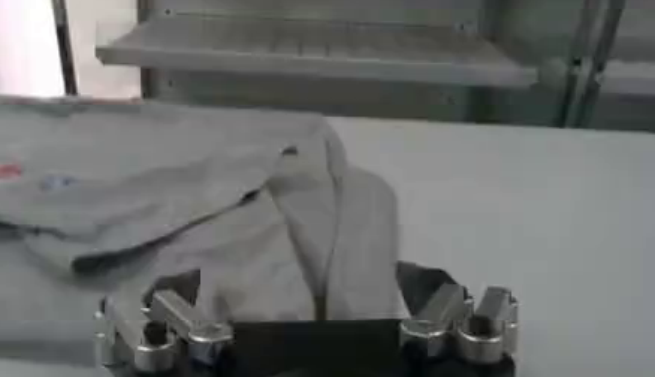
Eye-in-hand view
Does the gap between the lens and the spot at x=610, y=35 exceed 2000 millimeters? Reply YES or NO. NO
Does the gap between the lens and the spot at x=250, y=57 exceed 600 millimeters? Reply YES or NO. YES
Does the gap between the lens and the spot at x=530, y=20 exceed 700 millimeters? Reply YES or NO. YES
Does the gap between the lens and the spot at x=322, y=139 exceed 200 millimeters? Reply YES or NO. YES
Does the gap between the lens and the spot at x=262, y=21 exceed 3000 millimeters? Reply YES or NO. NO
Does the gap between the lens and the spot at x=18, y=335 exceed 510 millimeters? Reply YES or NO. NO
